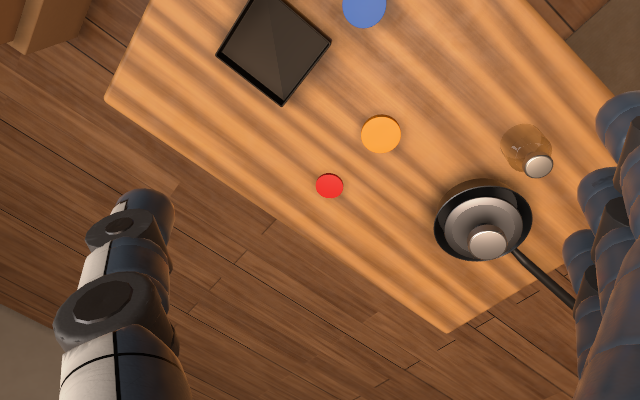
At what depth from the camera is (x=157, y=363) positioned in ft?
0.26

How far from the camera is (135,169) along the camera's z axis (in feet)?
5.96

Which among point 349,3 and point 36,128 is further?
point 36,128

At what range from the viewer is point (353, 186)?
32.13 inches

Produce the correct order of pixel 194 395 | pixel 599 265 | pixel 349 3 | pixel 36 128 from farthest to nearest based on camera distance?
pixel 194 395
pixel 36 128
pixel 349 3
pixel 599 265

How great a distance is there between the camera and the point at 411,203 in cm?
82.4

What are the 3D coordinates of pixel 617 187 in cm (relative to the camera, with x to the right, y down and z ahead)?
(7.1, -0.3, 9.7)

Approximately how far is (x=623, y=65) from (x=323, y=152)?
1224mm

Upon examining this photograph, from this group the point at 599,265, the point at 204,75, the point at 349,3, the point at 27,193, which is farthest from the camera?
the point at 27,193

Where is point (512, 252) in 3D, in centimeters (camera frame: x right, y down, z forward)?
(38.2, 10.4, 80.5)

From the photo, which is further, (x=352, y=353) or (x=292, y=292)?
(x=352, y=353)

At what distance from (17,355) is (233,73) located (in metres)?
2.54

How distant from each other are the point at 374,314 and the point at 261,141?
1612 millimetres

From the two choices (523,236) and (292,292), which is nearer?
(523,236)

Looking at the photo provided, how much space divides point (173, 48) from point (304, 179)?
1.097 ft

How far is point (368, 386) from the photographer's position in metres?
2.52

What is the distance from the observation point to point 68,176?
1.88 meters

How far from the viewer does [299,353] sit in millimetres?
2414

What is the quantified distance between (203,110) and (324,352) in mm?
1957

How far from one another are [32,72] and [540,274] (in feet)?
6.21

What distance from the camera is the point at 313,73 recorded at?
70.1 cm

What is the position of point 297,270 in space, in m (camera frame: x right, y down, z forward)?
(-0.114, 0.356, 2.049)

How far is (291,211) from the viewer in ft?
2.84
